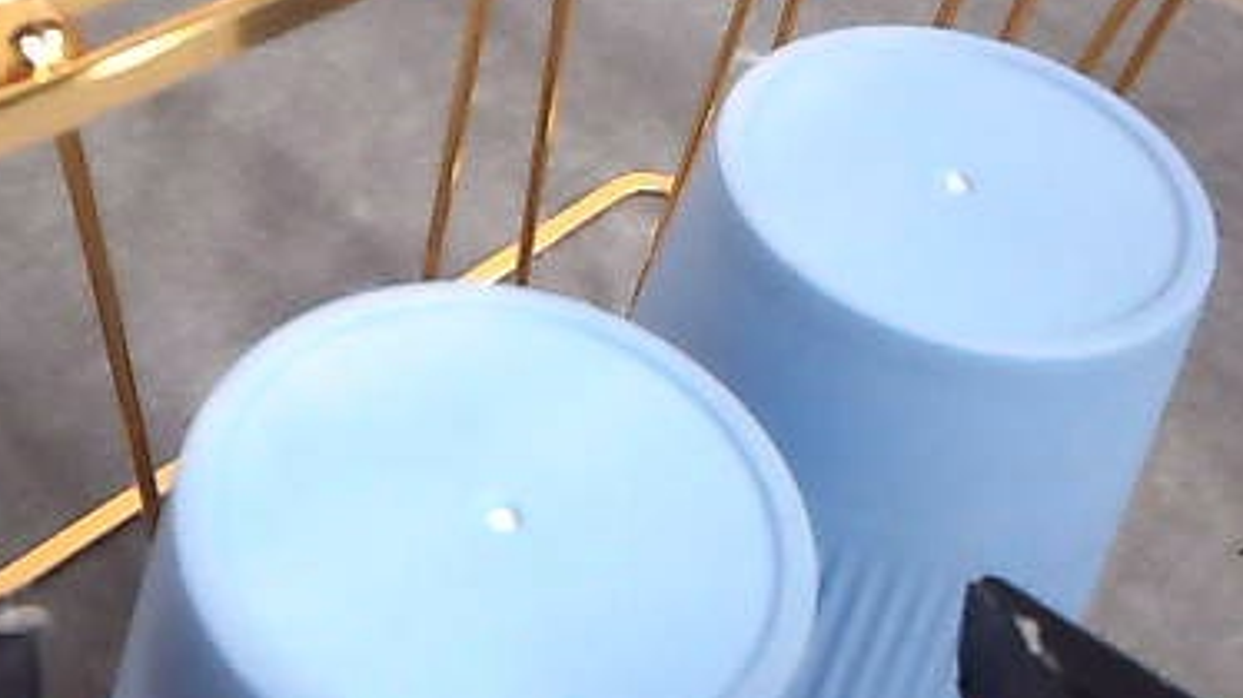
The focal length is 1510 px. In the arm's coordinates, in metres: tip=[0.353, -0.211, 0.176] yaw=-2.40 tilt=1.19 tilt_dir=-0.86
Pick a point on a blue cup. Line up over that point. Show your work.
Blue cup: pixel (466, 649)
Going straight down, the gripper lands at: (516, 633)
Offset right in the image ≈ -0.004 m
Offset up in the image ≈ -0.003 m
Image right, in the arm's axes = (cos(yaw), sin(yaw)) = (cos(-2.40), sin(-2.40)) = (-0.737, -0.675)
Image up, in the arm's axes = (-sin(yaw), cos(yaw)) = (0.675, -0.737)
Move = offset right * image right + offset up * image up = -0.004 * (-0.737, -0.675) + (-0.003) * (0.675, -0.737) = (0.001, 0.005) m
Target = tip + move = (0.353, -0.211) + (0.001, 0.005) = (0.354, -0.206) m
Length of the move = sqrt(0.001^2 + 0.005^2) = 0.005 m
Already lined up (within 0.02 m)? 0.005 < 0.02, so yes
